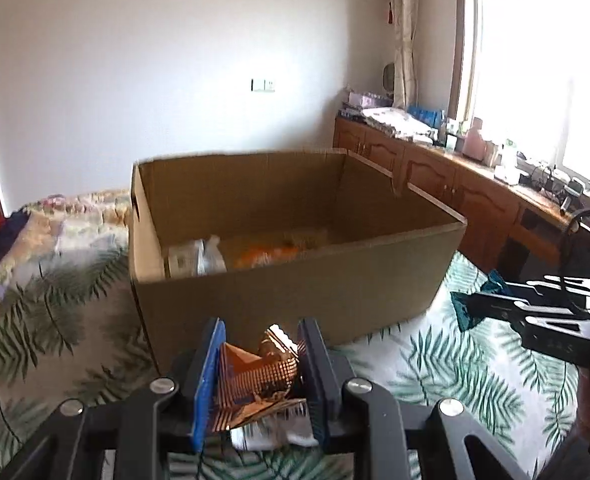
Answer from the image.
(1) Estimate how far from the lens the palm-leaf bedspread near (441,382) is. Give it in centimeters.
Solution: Approximately 25.2 cm
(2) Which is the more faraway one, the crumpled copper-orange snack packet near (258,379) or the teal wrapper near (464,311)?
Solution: The teal wrapper
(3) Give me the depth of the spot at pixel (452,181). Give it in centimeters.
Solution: Approximately 135.4 cm
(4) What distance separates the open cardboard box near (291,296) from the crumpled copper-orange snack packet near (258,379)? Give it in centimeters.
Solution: Approximately 11.4 cm
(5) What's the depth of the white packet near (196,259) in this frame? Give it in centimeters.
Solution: Approximately 33.7 cm
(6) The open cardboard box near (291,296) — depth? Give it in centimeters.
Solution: Approximately 20.7 cm
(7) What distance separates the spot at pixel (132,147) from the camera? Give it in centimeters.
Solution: Approximately 171.0 cm
